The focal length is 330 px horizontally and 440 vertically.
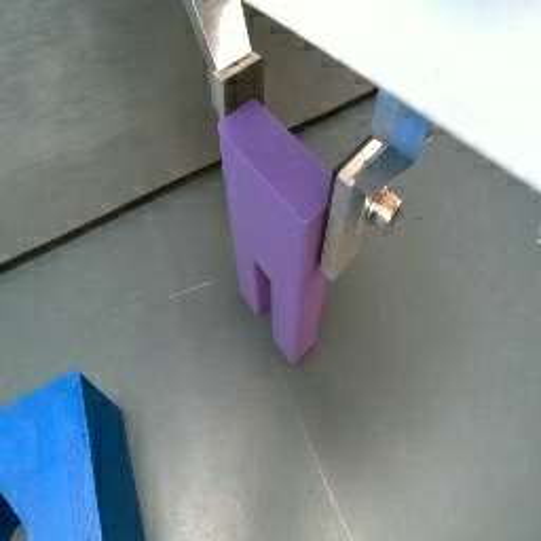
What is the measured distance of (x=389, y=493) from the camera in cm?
16.9

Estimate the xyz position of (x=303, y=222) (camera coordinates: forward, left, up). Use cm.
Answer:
(12.5, -1.5, 1.4)

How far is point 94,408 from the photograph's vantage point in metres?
0.15

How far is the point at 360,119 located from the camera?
286 mm

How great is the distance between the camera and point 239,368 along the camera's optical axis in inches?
7.73

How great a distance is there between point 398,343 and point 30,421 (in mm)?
192

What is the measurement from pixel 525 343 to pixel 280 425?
0.16 m

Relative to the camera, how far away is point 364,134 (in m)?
0.28

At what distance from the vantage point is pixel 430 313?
210 millimetres

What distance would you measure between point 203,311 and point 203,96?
12.1 cm

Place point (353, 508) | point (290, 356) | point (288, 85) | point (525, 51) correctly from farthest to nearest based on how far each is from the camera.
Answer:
point (288, 85)
point (290, 356)
point (353, 508)
point (525, 51)

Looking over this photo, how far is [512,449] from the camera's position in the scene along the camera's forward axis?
0.18 metres

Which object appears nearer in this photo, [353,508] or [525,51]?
[525,51]

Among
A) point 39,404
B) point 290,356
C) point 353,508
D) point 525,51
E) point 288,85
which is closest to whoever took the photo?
point 525,51

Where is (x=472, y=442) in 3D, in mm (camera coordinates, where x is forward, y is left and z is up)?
(179, -114, -69)

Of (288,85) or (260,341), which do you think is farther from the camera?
(288,85)

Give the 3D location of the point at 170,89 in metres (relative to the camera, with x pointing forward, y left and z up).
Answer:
(0.235, 0.067, 0.098)

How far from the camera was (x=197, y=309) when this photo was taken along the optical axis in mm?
212

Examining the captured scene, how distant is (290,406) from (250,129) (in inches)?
4.48

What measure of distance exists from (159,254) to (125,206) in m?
0.05

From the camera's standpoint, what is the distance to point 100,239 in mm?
235

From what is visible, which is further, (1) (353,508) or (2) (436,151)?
(2) (436,151)

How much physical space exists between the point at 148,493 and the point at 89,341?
0.08 meters
